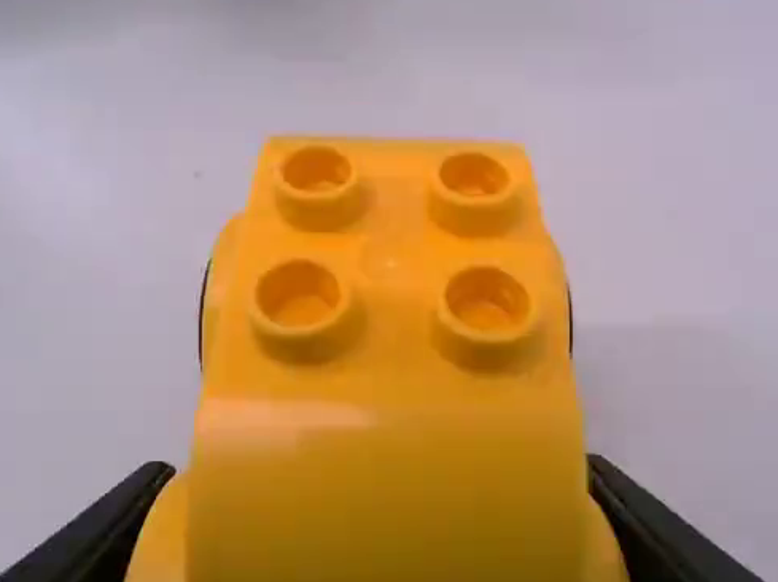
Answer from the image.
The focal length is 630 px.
[request] The pale-yellow studded plastic block at column 384, row 484: lateral and vertical shift needed to align the TCP? Answer in a sentence.
[reply] To aim the arm at the pale-yellow studded plastic block at column 384, row 484, jog it 0 millimetres to the right and 33 millimetres up.
